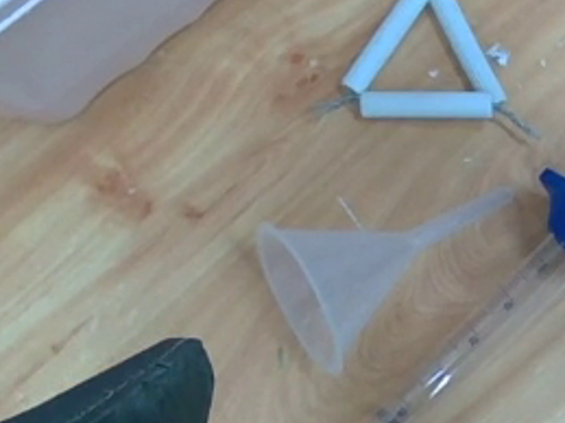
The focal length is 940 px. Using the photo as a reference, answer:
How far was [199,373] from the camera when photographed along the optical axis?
0.500 ft

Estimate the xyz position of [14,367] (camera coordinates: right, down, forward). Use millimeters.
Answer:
(-104, 63, 403)

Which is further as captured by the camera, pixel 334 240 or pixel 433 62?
pixel 433 62

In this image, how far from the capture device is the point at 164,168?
409 mm

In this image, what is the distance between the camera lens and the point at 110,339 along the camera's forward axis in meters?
0.400

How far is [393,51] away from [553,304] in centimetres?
12.6

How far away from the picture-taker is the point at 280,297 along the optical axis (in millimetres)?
384

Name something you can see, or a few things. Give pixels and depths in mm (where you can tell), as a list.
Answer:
- pale triangle (422,81): 401 mm
- long clear glass tube (411,406)
- clear funnel (334,286)

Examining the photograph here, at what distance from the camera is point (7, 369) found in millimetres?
403

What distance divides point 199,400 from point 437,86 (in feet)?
0.896

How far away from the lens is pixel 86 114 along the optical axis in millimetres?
418

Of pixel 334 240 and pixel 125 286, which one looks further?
pixel 125 286

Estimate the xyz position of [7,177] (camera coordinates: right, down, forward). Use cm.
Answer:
(-10.9, -1.3, 41.6)

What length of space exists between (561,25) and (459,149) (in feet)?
0.235

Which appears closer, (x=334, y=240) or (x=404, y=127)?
(x=334, y=240)

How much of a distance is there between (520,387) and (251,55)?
179mm

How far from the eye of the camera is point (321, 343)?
0.375m

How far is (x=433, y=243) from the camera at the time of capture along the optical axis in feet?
1.274
